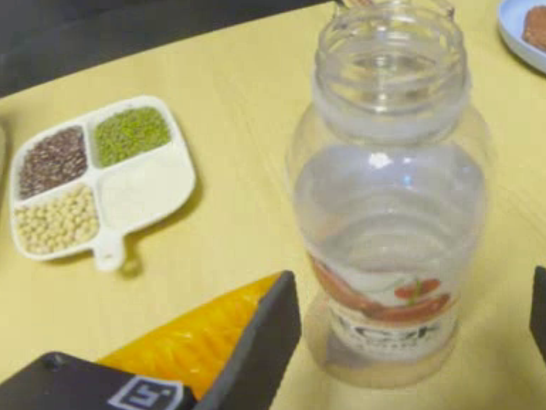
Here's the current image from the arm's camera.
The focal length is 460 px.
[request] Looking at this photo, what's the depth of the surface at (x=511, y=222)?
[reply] The surface at (x=511, y=222) has a depth from the camera of 10.6 in.
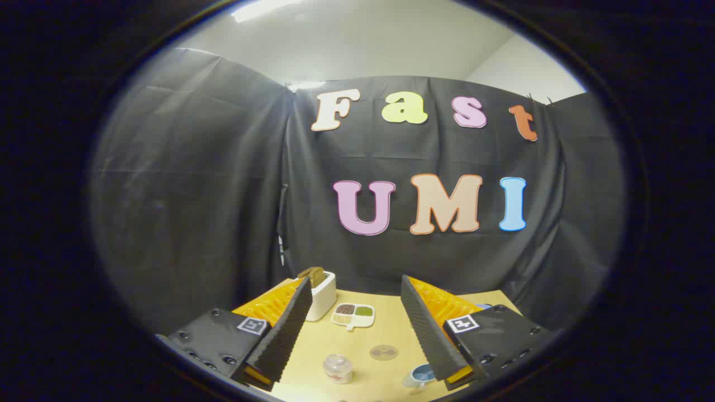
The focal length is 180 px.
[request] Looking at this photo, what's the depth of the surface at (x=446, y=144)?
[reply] The surface at (x=446, y=144) has a depth from the camera of 30.2 in.
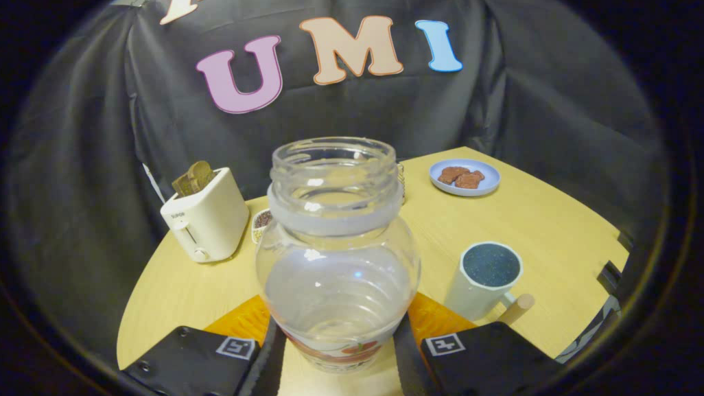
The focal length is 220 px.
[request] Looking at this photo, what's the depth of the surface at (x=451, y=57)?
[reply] The surface at (x=451, y=57) has a depth from the camera of 26.8 in.
